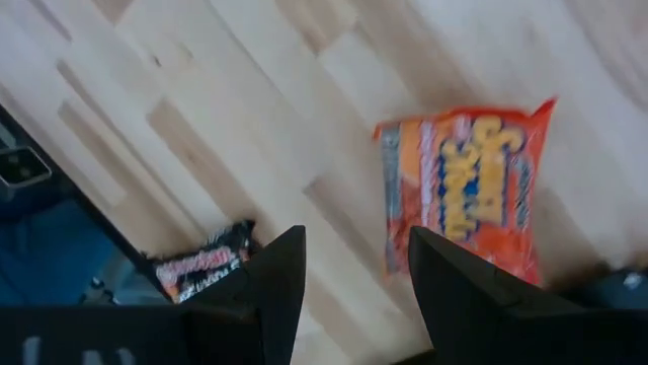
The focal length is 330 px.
1. Identify whether the dark packet near x=187, y=272 is left or right of the gripper in the image.
left
2. How far ahead of the fingertips is the dark packet near x=187, y=272, measured along the gripper's pointing direction?
191 mm
3. Would you say the end effector should go up or down, in its camera view, to point directly at the dark packet near x=187, y=272?
down
